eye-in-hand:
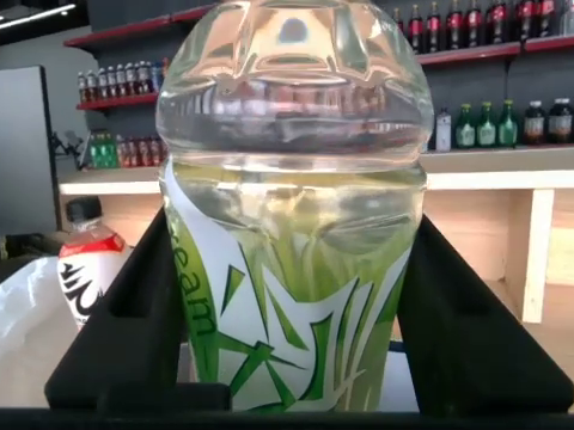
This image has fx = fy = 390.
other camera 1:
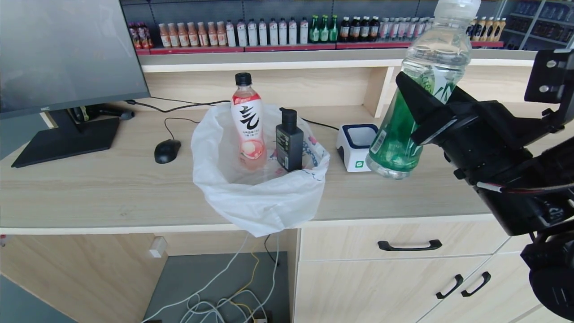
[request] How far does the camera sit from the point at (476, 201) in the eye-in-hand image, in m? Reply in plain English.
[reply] 0.54 meters from the camera.
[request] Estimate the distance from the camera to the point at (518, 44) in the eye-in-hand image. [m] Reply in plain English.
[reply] Around 1.67 meters.
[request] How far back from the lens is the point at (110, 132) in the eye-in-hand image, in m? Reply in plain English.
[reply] Its depth is about 2.26 meters.
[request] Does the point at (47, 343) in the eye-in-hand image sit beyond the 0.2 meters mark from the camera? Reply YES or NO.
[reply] YES
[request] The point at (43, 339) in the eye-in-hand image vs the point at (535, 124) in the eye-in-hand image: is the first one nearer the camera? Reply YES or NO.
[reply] YES
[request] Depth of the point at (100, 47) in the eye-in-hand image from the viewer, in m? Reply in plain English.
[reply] Somewhere near 2.13 meters.
